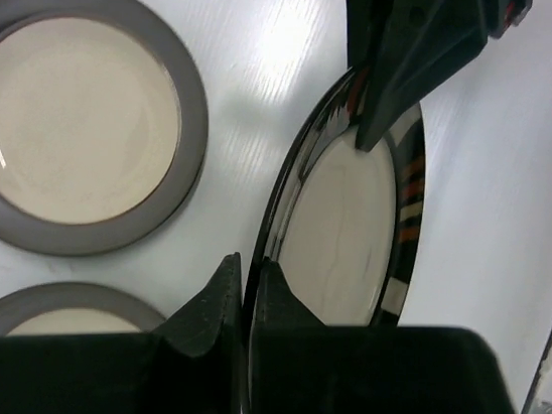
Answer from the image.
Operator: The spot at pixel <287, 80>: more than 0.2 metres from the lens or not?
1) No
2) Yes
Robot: 2
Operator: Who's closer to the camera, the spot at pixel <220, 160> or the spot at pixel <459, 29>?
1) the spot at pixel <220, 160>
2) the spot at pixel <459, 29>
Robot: 2
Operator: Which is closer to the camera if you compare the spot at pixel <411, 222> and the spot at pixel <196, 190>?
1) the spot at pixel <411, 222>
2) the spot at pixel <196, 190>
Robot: 1
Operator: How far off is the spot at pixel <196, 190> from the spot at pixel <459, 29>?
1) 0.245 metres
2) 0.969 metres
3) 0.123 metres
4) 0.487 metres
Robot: 1
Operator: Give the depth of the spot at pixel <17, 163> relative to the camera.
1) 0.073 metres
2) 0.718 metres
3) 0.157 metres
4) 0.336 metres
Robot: 4
